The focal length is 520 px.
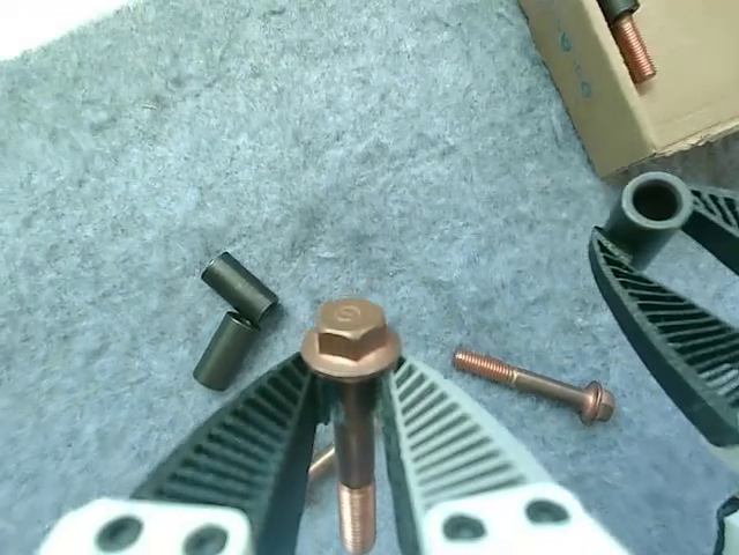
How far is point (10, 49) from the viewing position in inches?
10.46

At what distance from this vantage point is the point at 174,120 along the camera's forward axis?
26.1cm

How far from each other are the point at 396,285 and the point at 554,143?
10.2 centimetres

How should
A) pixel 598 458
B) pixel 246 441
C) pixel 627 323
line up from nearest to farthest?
pixel 246 441 → pixel 627 323 → pixel 598 458

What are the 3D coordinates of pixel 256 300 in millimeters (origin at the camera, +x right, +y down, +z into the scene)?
(-52, 11, 241)

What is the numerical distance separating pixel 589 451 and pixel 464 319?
85 mm

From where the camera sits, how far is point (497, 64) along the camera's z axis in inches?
10.03

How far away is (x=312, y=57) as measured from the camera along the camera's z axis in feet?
0.849

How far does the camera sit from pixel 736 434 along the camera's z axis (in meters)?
0.116

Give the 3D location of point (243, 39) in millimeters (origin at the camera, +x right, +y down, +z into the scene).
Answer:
(-63, -118, 261)

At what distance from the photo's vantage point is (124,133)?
10.30 inches

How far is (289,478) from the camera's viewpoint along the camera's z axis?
92 mm

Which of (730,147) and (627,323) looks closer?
(627,323)

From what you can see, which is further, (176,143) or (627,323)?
(176,143)

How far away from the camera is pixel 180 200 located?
25.9cm

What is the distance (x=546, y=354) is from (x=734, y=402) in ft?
0.430

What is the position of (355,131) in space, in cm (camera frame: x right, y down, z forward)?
(-0.7, -7.1, 25.7)

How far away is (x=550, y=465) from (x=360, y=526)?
147 mm

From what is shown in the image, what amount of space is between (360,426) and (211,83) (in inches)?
8.20

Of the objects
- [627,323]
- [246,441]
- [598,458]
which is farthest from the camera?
[598,458]

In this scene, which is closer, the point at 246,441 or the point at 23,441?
the point at 246,441

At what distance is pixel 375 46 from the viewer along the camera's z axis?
0.258 meters

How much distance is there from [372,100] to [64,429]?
8.74 inches
